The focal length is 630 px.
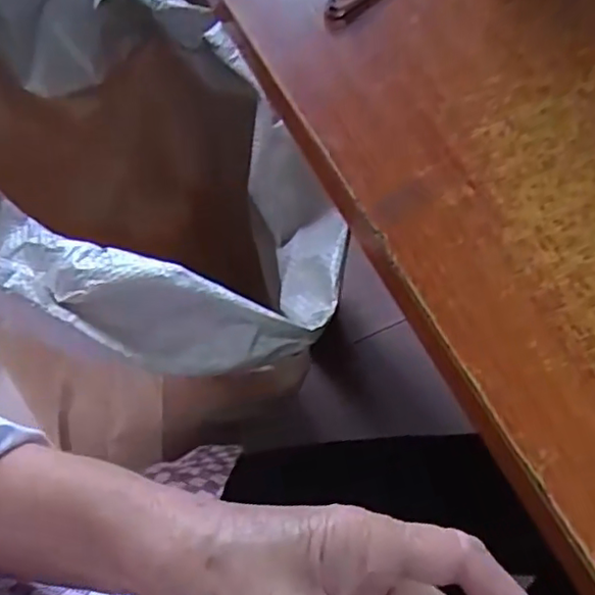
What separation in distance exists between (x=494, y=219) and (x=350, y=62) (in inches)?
5.66

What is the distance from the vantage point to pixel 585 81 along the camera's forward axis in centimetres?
42.1

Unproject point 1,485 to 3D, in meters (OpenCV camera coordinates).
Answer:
(-0.119, 0.075, 0.246)

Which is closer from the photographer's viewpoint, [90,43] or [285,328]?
[285,328]

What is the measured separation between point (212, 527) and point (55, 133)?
1.703ft

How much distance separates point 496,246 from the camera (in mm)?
366

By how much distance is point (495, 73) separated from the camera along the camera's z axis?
1.370ft

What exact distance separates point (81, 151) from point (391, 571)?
0.569 meters

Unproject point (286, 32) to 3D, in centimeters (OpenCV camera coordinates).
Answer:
(-0.9, -19.3, 46.2)

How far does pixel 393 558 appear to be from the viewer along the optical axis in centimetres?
22.5

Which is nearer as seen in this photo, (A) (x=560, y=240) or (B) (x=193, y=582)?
(B) (x=193, y=582)

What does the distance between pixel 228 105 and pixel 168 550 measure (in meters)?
0.442

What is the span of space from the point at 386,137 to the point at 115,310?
200 millimetres

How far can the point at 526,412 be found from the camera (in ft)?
1.060

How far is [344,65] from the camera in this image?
0.421m

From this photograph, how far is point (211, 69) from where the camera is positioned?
52.1 centimetres

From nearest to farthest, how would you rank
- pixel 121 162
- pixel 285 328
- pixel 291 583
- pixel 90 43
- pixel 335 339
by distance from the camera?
pixel 291 583 < pixel 285 328 < pixel 90 43 < pixel 121 162 < pixel 335 339

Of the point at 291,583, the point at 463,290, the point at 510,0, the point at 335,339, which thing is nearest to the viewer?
the point at 291,583

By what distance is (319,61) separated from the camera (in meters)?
0.427

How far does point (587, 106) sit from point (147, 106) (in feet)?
1.232

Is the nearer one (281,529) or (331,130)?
(281,529)

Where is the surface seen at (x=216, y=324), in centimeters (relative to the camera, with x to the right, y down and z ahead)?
(-5.1, 1.7, 39.0)

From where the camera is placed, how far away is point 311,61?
0.429m
